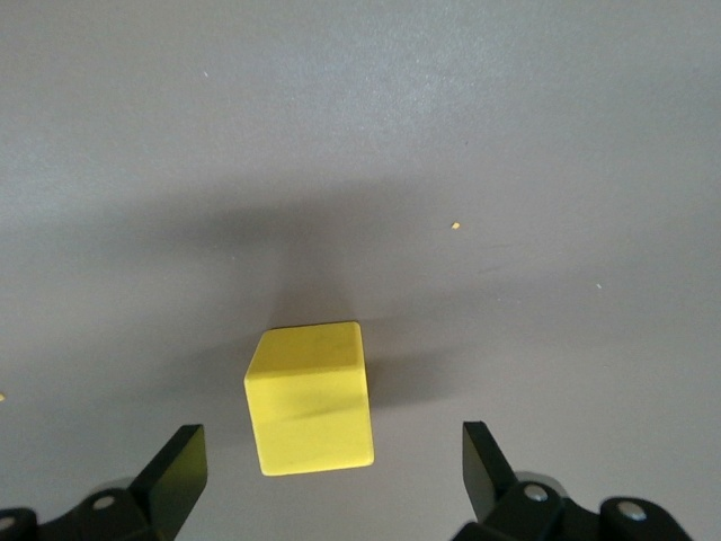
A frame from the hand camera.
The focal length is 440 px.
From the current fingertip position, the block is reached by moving one centimetre to the left, zero centimetres up and two centimetres forward.
